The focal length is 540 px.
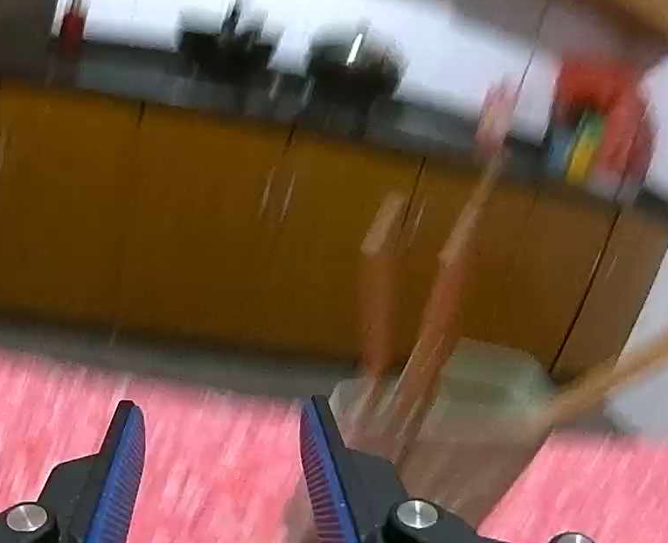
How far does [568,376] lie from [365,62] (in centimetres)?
137.8

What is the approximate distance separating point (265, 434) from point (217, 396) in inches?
40.51

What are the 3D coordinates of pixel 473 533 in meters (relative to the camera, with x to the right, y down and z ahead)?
(0.024, 0.040, 0.076)

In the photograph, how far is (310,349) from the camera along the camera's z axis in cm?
163.0

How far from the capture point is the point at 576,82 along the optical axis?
192.6 cm

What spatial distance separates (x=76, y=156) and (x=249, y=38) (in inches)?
22.32

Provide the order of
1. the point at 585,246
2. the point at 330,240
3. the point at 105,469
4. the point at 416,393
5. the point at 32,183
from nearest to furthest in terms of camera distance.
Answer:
the point at 105,469 < the point at 416,393 < the point at 32,183 < the point at 330,240 < the point at 585,246

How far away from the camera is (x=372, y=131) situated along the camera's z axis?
55.30 inches

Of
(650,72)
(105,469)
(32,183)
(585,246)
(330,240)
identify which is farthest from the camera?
(650,72)

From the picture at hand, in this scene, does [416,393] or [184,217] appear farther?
[184,217]

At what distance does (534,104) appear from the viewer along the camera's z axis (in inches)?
80.83

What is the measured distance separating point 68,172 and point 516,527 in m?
1.246

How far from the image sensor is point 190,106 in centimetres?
123.1

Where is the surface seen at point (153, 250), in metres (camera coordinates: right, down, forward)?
(-0.475, -0.057, 1.372)

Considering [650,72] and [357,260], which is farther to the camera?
[650,72]

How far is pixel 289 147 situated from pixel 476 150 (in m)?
0.679

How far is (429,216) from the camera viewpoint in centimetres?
151.8

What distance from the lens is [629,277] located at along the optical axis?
1.814m

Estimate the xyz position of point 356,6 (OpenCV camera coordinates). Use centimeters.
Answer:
(11.2, -92.4, 174.2)

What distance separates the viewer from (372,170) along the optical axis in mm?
1419

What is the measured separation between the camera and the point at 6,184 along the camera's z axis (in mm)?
1187

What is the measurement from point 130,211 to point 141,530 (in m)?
1.125
